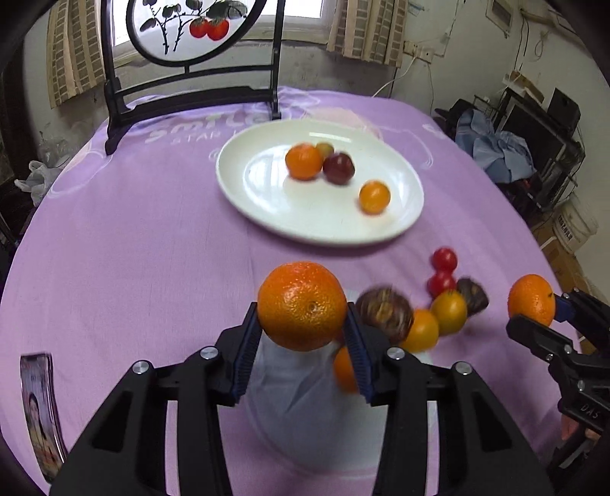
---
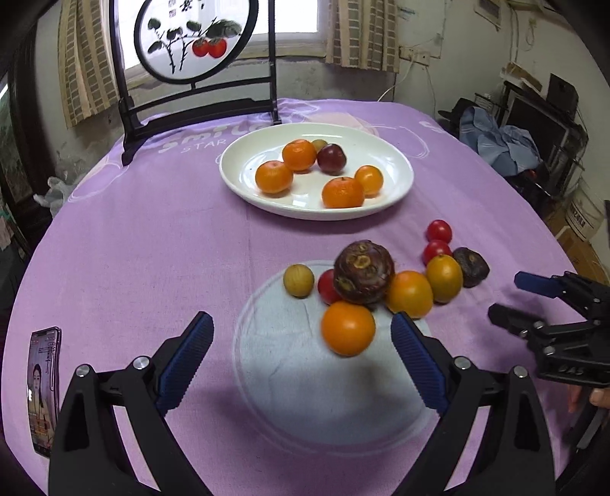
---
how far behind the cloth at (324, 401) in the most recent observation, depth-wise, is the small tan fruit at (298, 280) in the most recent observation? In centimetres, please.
4.5

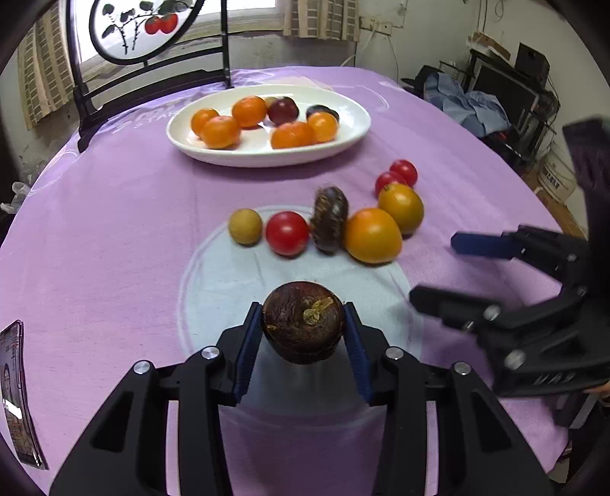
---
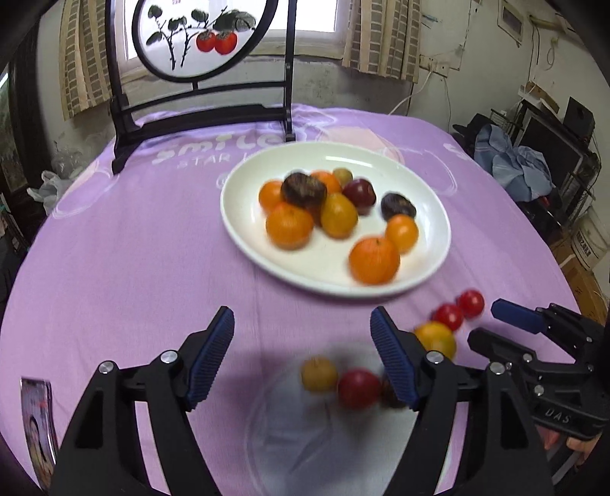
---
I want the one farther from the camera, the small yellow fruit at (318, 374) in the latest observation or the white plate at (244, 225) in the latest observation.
white plate

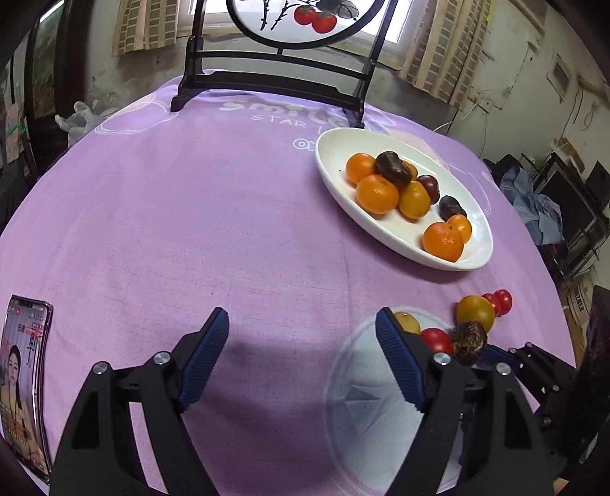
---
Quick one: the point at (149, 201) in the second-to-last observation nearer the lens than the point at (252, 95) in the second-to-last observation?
Yep.

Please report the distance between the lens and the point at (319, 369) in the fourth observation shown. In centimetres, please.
14.1

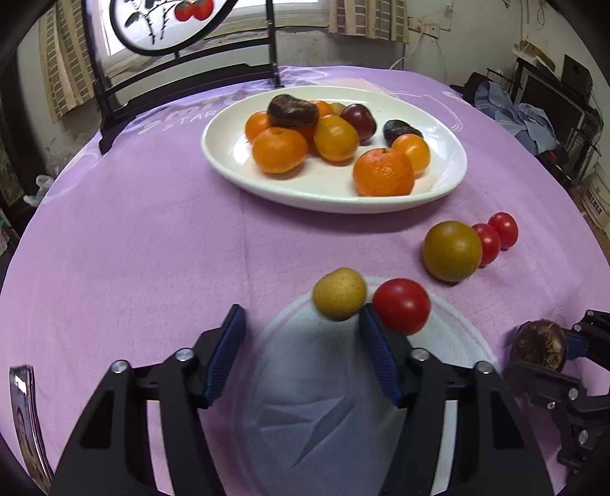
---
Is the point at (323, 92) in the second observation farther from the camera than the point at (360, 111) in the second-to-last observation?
Yep.

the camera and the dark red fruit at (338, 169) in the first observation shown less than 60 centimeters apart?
Yep.

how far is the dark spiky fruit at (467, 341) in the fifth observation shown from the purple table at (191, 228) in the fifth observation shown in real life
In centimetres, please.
23.5

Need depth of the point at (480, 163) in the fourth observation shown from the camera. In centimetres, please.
77.9

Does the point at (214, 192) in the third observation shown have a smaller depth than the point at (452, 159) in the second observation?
Yep.

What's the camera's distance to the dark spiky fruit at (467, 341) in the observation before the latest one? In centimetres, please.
13.2

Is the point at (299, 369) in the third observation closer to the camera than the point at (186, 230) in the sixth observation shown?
Yep.

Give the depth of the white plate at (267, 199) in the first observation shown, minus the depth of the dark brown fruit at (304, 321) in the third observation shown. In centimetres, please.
15.2

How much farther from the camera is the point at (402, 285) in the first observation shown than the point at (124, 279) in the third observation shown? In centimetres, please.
7.1

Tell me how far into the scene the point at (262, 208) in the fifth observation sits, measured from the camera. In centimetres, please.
20.9

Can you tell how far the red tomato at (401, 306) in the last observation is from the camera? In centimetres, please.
10.1

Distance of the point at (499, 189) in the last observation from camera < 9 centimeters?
Nope.

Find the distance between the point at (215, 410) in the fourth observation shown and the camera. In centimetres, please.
13.1

